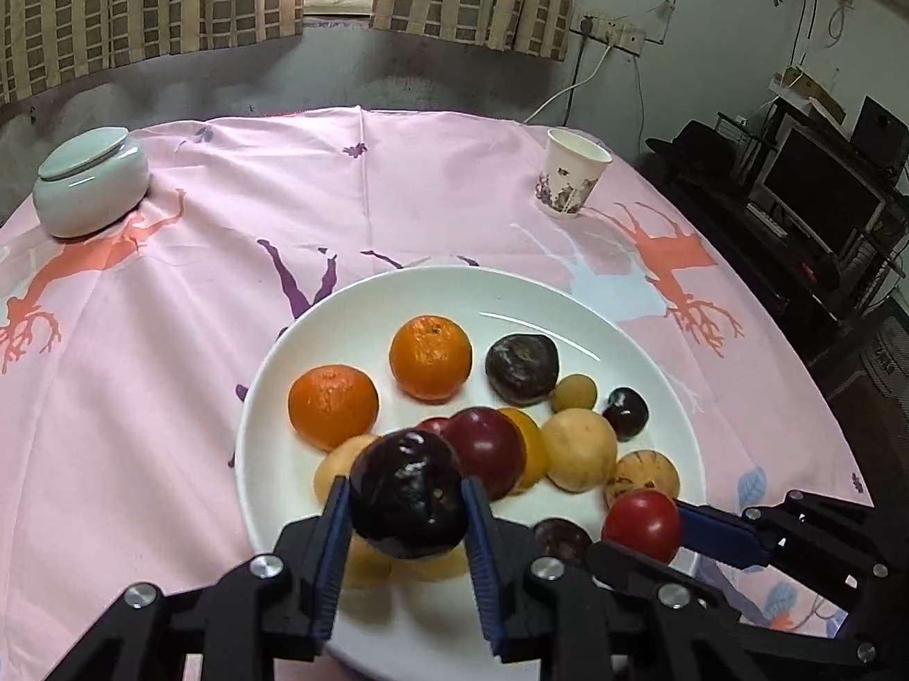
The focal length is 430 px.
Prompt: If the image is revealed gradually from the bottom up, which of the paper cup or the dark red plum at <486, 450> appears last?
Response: the paper cup

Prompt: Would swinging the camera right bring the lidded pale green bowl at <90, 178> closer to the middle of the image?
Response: no

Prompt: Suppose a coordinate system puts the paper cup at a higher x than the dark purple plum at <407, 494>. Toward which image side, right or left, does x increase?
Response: right

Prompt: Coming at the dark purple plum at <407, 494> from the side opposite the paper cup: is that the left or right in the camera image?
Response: left

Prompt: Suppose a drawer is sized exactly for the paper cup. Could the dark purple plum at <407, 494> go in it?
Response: yes

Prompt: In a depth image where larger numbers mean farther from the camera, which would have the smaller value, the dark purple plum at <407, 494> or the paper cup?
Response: the dark purple plum

